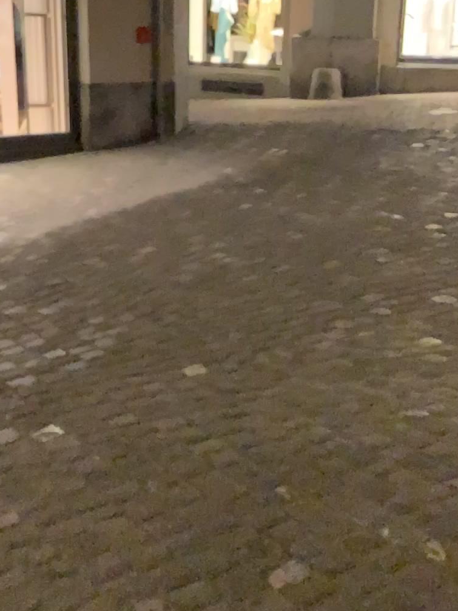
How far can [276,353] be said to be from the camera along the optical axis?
356 centimetres

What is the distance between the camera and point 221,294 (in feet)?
14.1

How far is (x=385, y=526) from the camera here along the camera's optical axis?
237cm

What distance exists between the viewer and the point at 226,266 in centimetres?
470

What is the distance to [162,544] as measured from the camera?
7.74ft

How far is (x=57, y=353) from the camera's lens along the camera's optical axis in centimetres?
370

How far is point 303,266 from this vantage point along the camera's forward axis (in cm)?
461

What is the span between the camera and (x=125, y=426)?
3028 mm

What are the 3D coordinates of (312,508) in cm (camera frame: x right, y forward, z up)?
(22, 248, -52)

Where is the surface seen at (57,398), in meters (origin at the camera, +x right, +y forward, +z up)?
(-0.58, 3.28, -0.32)

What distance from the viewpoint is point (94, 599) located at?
2.16 metres

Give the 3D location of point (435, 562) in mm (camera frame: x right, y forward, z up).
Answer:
(475, 2206, -592)
